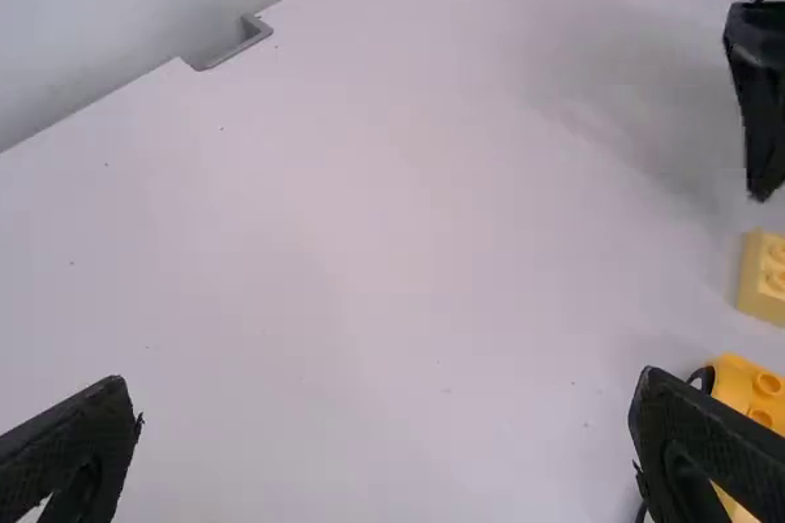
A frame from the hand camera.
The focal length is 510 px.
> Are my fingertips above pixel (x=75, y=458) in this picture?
Yes
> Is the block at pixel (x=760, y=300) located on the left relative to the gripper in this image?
No
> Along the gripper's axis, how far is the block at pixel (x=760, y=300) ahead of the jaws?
0.118 meters
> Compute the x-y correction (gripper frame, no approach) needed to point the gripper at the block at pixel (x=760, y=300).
Right: 0.173 meters, down: 0.063 meters
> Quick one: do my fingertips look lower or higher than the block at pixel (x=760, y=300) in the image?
Lower
